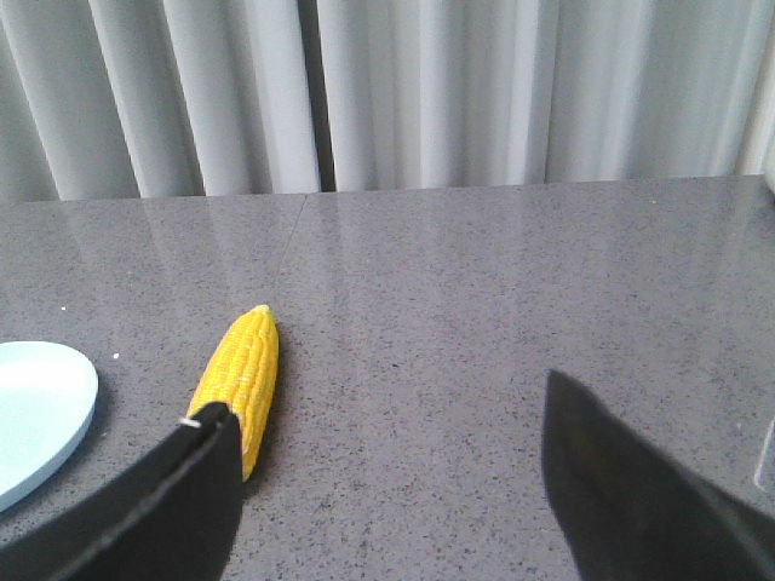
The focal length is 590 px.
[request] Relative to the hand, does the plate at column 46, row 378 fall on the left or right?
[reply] Left!
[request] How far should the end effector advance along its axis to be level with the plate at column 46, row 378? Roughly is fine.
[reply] Approximately 12 in.
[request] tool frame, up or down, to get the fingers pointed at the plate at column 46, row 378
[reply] Down.
